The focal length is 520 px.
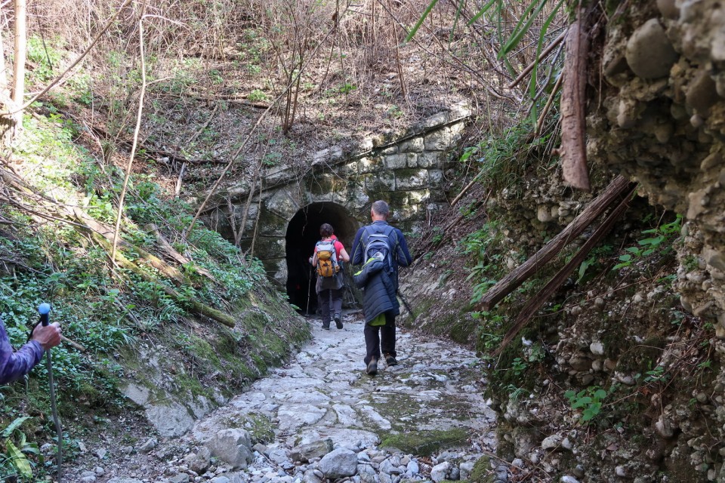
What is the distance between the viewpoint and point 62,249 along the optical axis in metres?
4.53

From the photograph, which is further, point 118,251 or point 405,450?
point 118,251

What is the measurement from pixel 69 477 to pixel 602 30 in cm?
329

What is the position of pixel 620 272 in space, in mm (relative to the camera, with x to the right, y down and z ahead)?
(1386, 164, 2783)

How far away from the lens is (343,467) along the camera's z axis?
3068mm

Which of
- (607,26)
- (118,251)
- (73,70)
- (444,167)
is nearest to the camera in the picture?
(607,26)

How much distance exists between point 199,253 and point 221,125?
4280 millimetres

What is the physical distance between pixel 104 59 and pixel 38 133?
99.0 inches

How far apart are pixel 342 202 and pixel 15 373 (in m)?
8.38

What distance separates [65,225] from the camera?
4.81 meters

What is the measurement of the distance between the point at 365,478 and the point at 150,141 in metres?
7.90

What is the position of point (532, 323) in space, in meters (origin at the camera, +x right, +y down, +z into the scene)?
(1.03, 0.50, 3.14)

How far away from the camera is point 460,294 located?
7422 mm

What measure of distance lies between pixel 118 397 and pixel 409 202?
7.80m

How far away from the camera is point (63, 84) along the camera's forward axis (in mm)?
7965

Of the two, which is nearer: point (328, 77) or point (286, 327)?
point (286, 327)

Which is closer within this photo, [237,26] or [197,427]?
[197,427]

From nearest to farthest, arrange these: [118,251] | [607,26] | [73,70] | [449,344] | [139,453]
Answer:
[607,26]
[139,453]
[118,251]
[449,344]
[73,70]

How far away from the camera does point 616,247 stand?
2910 millimetres

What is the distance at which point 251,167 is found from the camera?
31.9 ft

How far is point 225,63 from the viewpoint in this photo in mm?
11195

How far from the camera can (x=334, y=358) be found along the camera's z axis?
20.7 ft

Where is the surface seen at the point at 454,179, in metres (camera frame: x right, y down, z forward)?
(1.90, -1.28, 10.74)
